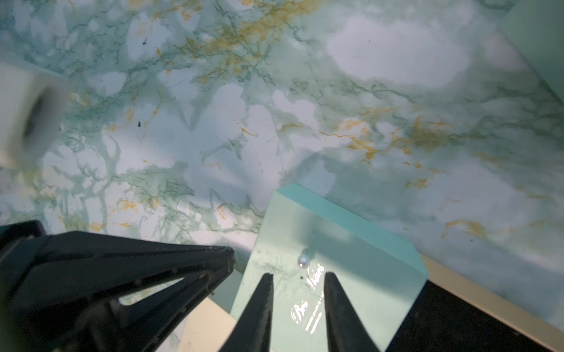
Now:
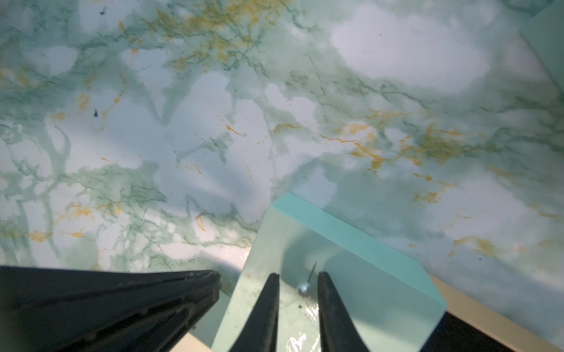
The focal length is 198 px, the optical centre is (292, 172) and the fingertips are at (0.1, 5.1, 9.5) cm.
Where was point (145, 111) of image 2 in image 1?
[176, 120]
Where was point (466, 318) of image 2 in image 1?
[451, 290]
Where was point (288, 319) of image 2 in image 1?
[291, 289]
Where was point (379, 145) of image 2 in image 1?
[371, 138]
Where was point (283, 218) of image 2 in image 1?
[285, 202]
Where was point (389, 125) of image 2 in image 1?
[380, 119]
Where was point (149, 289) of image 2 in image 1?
[178, 254]
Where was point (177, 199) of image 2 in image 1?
[202, 192]
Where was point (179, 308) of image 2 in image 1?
[202, 274]
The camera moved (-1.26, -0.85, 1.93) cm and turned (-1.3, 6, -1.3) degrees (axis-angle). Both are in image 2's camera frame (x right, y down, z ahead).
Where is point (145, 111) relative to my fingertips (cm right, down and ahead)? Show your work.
Same point in image 1: (176, 120)
Lens distortion: small
With the camera's turn undone = (176, 120) rotated by (1.3, -6, 1.3) degrees = (147, 108)
Disparity in y = 108 - 111 = -3 px, too small to triangulate
Estimated depth ≈ 16.0 cm
Right of the camera ≈ -12.1 cm
Down from the camera ≈ -4.6 cm
From the fingertips = (right, down, depth) - fingertips = (-12.1, -4.6, 16.0) - (0.1, 5.1, 9.5) = (-12.2, -9.7, 6.5) cm
Would closing now pinch that exact spot? no
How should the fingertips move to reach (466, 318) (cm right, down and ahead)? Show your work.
Same point in image 1: (451, 290)
Lens distortion: small
With the camera's turn undone = (451, 290) rotated by (1.3, -6, 1.3) degrees = (415, 279)
Disparity in x = 415 - 466 = -51 px
Pixels from centre = 415 - 292 = 123 px
Depth = (focal length * move right - pixels from centre * move ahead) / disparity = (198 * (-1.26) - 123 * 1.93) / (-51) = (-249.48 - 237.39) / (-51) = -486.87 / (-51) = 9.5 cm
Right of the camera ≈ 8.4 cm
Down from the camera ≈ 6.6 cm
From the fingertips = (right, down, depth) - fingertips = (8.4, 6.6, 9.5) - (0.1, 5.1, 9.5) = (8.3, 1.5, 0.0) cm
Would closing now pinch that exact spot? no
